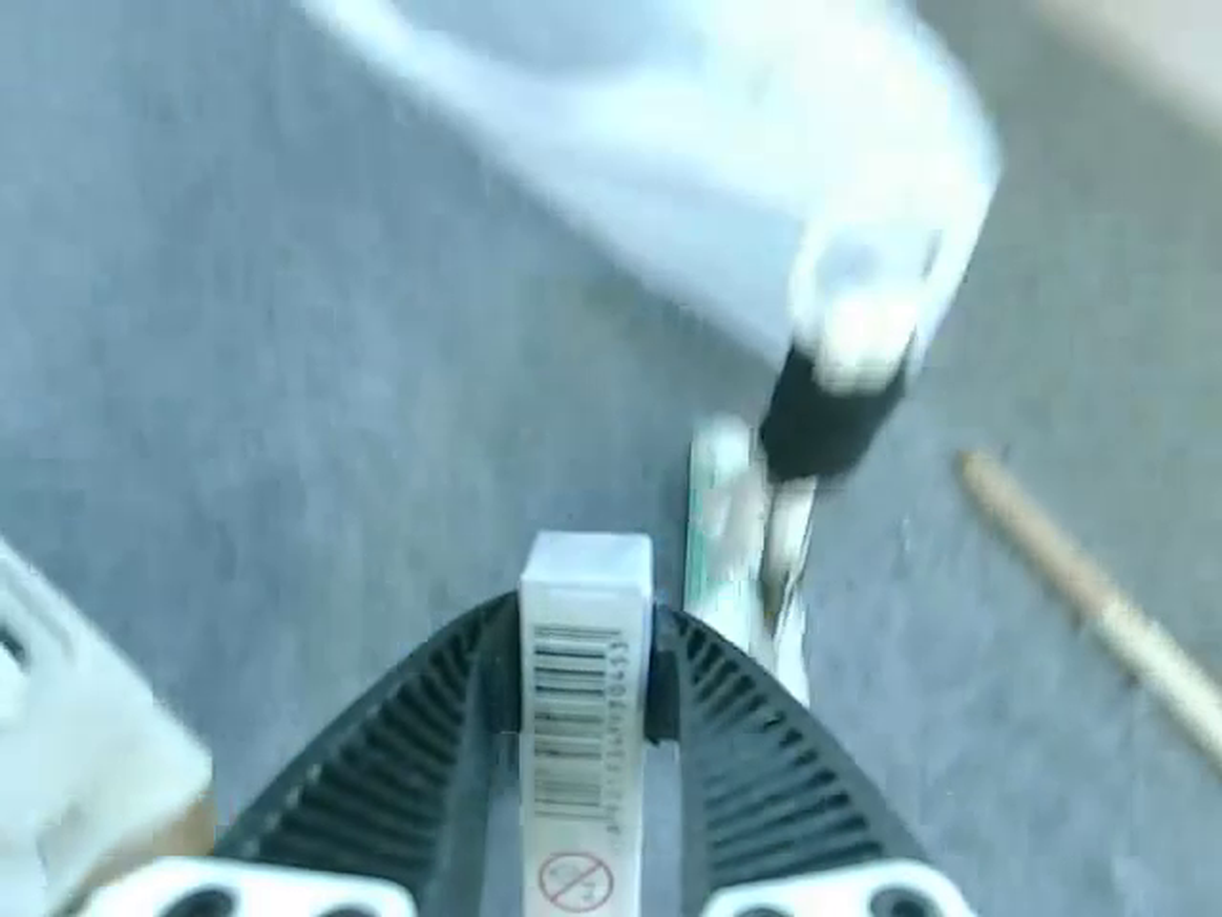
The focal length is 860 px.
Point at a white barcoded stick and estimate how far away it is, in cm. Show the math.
Position in the image: (569, 635)
Endpoints: (522, 725), (642, 725)
Apparent size = 642 - 522 = 120 px
Physical size ≈ 1.7 cm
Distance from the camera = focal length · physical size / apparent size = 860 · 1.7 / 120 = 12.2 cm
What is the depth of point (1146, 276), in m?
0.364
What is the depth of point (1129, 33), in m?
0.436
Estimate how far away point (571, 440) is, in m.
0.301
